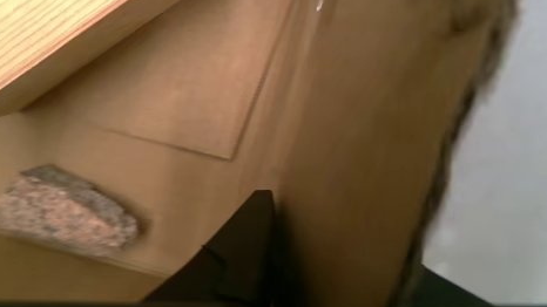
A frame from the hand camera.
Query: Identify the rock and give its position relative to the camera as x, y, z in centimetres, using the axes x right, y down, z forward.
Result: [-8.9, 3.6, 20.7]
